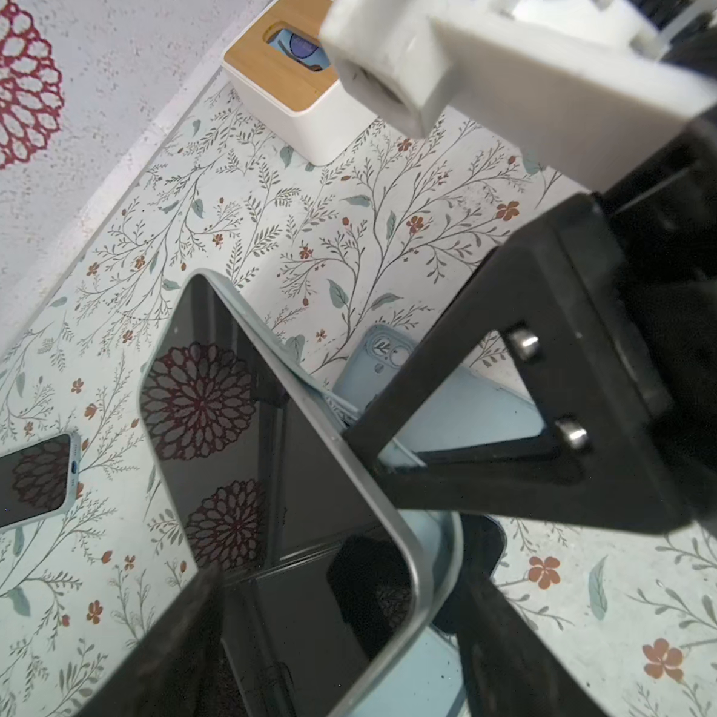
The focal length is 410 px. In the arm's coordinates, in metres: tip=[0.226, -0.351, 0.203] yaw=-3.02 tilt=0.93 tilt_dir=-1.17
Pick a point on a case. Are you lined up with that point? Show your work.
Case: pixel (414, 676)
Spot straight below the gripper: (438, 565)
Offset right in the picture ≈ -0.020 m
Offset up in the picture ≈ -0.057 m
Picture right, in the arm's axes = (cos(yaw), sin(yaw)) = (cos(-3.02), sin(-3.02)) = (-0.993, -0.121)
Picture up, in the arm's axes = (-sin(yaw), cos(yaw)) = (0.121, -0.993)
Move = offset right × picture right + offset up × picture up = -0.020 × (-0.993, -0.121) + (-0.057) × (0.121, -0.993) = (0.013, 0.059) m
Goal = tip + move = (0.226, -0.351) + (0.013, 0.059) = (0.239, -0.292) m
Length of the move = √(0.013² + 0.059²) = 0.060 m
Lined up (within 0.02 m)? 0.060 ≥ 0.02, so no
